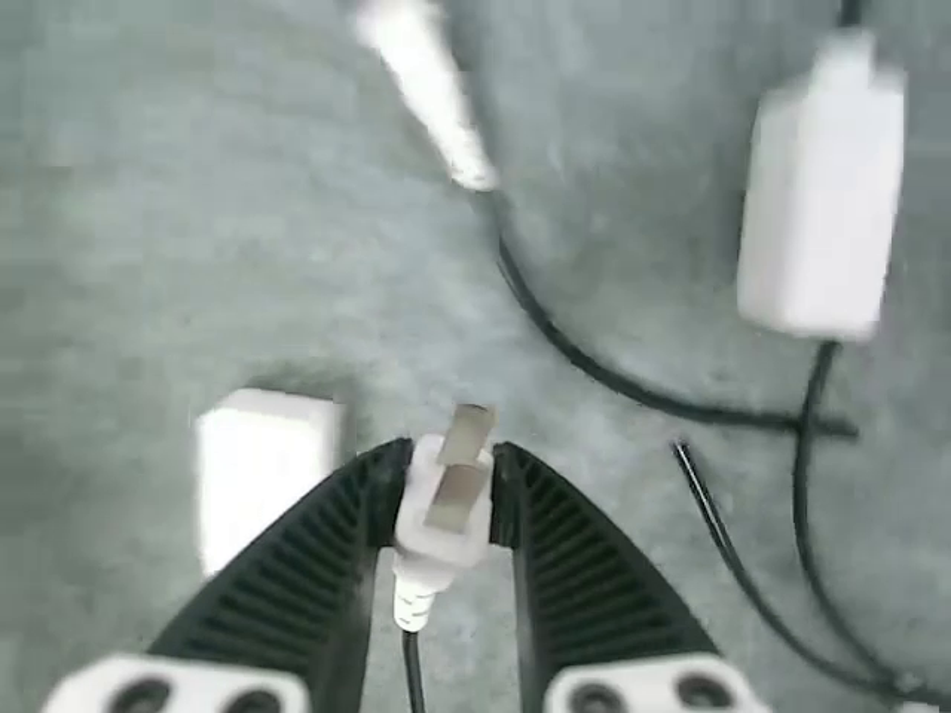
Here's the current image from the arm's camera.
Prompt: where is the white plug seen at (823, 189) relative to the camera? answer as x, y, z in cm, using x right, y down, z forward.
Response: (7.6, -3.4, 14.4)

